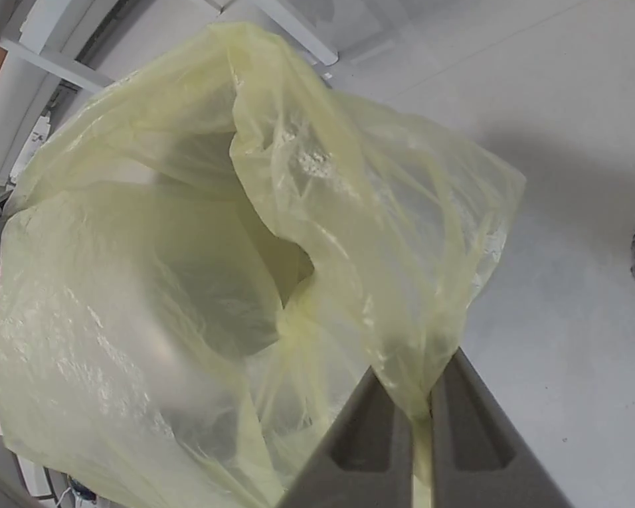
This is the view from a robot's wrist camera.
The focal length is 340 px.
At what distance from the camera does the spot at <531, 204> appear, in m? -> I'd say 0.318 m.
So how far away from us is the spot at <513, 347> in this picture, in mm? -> That's 327 mm.
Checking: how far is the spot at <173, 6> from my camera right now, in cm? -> It's 100.4 cm away.
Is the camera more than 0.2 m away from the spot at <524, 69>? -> Yes.
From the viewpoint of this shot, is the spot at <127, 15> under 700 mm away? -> No.
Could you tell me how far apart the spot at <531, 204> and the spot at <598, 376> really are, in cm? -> Around 19.7 cm, point to point.
